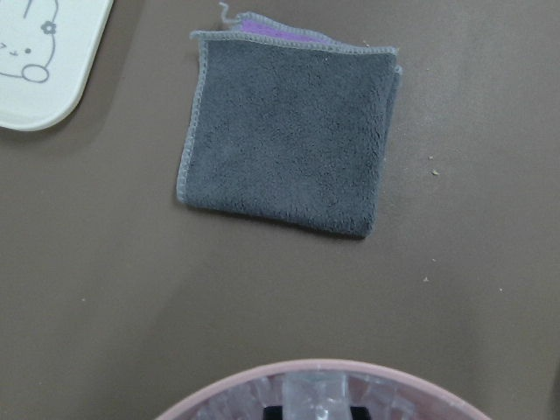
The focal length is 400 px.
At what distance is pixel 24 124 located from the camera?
0.255 metres

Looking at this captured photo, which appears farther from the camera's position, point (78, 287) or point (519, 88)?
point (519, 88)

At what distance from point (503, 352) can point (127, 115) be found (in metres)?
0.280

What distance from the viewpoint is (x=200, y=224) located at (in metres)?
0.256

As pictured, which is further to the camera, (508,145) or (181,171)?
(508,145)

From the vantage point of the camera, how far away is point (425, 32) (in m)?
0.279

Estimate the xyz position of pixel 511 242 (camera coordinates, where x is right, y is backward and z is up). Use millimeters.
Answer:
(146, -257, -22)

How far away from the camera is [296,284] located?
0.822ft

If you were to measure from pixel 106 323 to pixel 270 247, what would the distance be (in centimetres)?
11.0

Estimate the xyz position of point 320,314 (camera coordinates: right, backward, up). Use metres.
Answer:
(0.024, -0.248, -0.065)

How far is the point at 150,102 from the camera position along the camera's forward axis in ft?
0.879

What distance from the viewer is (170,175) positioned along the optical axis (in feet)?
0.855

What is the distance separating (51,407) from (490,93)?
1.117ft

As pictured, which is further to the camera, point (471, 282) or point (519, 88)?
point (519, 88)

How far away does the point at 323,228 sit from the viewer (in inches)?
9.75

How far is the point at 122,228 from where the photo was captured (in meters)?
0.255

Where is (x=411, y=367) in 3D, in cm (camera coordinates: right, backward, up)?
(7.9, -24.3, -9.6)

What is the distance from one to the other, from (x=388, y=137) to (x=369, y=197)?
0.158 ft

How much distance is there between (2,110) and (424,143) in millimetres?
277

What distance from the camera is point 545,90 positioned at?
27.4cm

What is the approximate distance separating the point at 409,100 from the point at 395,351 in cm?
16.2
